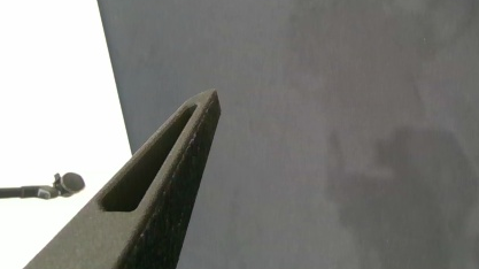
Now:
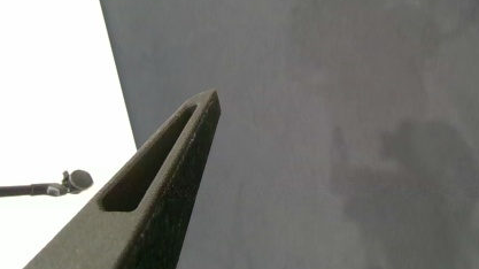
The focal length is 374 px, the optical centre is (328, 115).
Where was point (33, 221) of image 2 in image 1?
[24, 224]
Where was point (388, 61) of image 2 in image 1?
[385, 70]
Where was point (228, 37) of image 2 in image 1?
[226, 43]
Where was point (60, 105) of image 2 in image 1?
[55, 107]
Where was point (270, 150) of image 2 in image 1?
[266, 156]
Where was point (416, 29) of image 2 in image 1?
[413, 39]
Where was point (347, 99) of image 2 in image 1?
[344, 107]
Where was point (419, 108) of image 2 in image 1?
[415, 117]
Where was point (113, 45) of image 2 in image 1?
[110, 48]
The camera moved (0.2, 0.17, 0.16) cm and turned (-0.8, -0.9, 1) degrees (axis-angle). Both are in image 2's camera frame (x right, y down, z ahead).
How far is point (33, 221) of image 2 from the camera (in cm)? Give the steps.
Same point in image 1: (24, 224)
Lens distortion: small
With the camera's turn undone = (24, 224) rotated by (0.8, 0.9, -1) degrees = (37, 222)
Parallax in x = 37 − 33 = 4 px, too small to triangulate
Depth by eye ≈ 42.1 cm
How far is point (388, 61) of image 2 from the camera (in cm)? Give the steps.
Same point in image 1: (385, 70)
Lens distortion: small
With the camera's turn undone = (385, 70) rotated by (0.8, 0.9, -1) degrees = (390, 64)
Parallax in y = 64 − 61 = 3 px, too small to triangulate
Depth by eye ≈ 33.0 cm
